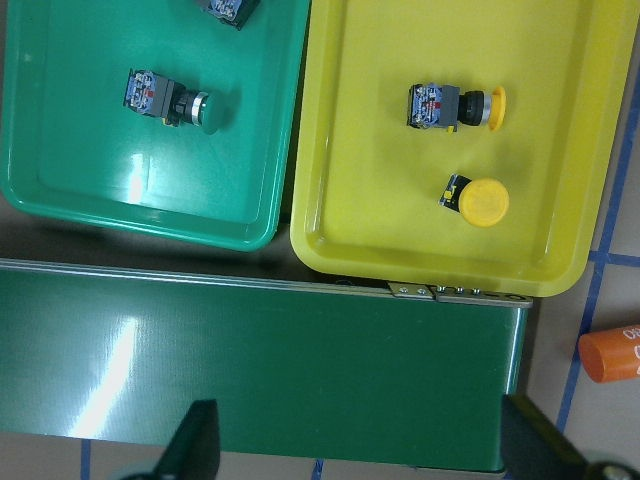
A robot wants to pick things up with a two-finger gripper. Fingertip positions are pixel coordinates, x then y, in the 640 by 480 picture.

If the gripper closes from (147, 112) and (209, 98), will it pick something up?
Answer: No

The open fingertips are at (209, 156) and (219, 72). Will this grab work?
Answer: Yes

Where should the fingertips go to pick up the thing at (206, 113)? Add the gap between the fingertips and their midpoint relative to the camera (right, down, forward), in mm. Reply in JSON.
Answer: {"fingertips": [[169, 136], [187, 72]], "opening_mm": 58, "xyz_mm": [-131, -117, 411]}

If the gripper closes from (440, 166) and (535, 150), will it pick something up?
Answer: No

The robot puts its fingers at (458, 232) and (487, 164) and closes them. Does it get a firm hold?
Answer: Yes

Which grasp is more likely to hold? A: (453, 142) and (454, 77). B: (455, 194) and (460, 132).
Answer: A

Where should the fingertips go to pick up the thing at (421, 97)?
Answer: [[447, 144], [454, 76]]

